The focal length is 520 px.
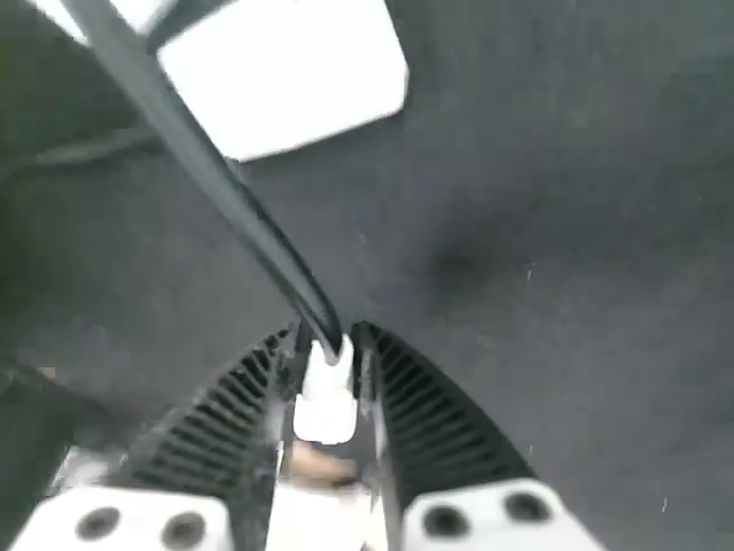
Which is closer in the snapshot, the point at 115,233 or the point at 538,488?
the point at 538,488

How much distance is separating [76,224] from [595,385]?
190mm

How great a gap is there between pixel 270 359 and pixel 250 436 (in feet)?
0.081

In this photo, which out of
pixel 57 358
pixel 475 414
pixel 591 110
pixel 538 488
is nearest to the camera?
pixel 538 488

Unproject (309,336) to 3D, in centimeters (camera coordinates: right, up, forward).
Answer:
(-1.7, -1.5, 12.7)

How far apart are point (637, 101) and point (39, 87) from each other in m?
0.156

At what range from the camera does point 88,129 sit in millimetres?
146

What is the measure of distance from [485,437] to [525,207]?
0.079 meters

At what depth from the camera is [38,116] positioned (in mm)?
145

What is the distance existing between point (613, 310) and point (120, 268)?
0.544 feet

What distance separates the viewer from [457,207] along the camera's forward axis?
152 millimetres

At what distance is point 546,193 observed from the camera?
0.482 ft

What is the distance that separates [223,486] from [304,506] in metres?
0.188

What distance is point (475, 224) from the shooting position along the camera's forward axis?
15.5cm

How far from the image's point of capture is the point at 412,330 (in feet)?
0.604

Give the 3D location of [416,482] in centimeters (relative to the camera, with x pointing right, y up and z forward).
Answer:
(0.6, -3.4, 8.5)

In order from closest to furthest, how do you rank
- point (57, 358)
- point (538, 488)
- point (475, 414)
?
1. point (538, 488)
2. point (475, 414)
3. point (57, 358)

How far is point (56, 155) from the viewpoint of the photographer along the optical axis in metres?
0.152

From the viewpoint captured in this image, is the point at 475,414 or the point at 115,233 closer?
the point at 475,414

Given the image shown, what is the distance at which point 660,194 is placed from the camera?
14.5 cm

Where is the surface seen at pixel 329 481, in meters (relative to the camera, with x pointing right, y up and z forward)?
(-0.023, -0.098, 0.247)

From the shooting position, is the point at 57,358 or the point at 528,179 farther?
the point at 57,358

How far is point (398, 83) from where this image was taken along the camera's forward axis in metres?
0.128
